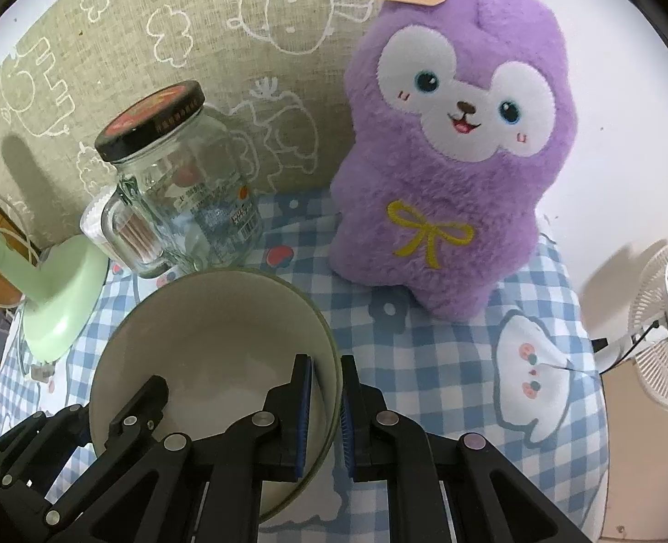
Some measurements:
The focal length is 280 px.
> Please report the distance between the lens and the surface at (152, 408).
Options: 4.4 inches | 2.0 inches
4.4 inches
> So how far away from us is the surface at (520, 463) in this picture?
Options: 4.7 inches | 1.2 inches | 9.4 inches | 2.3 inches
4.7 inches
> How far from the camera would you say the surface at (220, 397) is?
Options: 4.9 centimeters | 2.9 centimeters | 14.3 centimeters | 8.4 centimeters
14.3 centimeters
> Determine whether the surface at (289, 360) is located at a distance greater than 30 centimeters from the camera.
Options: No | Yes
No
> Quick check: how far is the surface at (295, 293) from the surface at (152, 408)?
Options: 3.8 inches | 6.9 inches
3.8 inches
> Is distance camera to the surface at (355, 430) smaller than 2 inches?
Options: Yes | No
No
